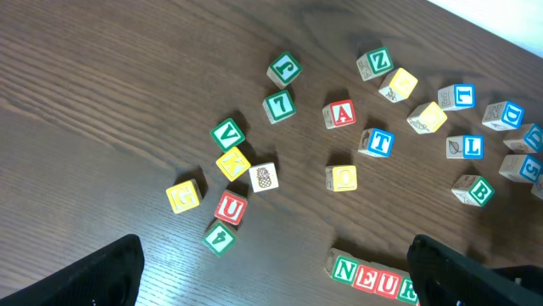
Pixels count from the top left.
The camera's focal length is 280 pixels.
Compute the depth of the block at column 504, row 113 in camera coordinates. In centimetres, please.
~36.7 centimetres
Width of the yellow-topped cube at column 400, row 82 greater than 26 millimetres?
Yes
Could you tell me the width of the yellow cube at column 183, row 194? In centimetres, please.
~3.5 centimetres
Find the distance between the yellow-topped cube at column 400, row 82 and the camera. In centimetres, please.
~35.0 centimetres
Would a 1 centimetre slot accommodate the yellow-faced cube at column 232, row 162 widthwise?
No
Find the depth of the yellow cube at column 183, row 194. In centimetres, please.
~31.2 centimetres
